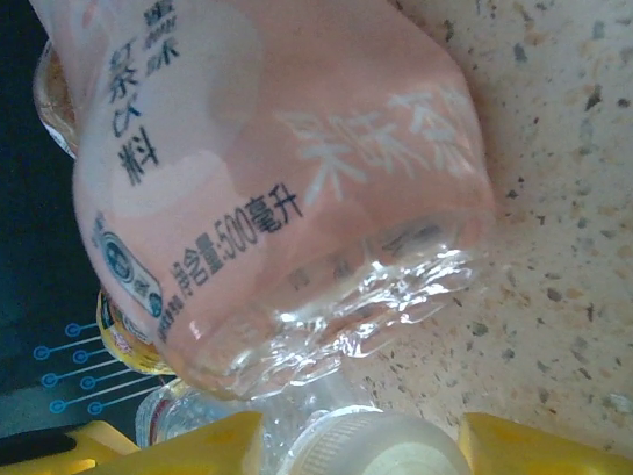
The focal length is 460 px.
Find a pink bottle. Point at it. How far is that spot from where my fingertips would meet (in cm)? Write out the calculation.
Where the fingertips would meet: pixel (365, 438), depth ≈ 9.3 cm
Pink bottle: pixel (282, 188), depth ≈ 5.1 cm
Ahead = object depth - fingertip depth = 5.1 - 9.3 = -4.2 cm
Right of the fingertips ≈ -1.0 cm
Down from the fingertips ≈ -4.4 cm
Distance = √(ahead² + right² + down²) = √((-4.2)² + (-1.0)² + (-4.4)²) = 6.2 cm
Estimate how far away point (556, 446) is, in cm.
7.5
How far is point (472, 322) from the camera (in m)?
0.096
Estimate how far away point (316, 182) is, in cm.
5.2
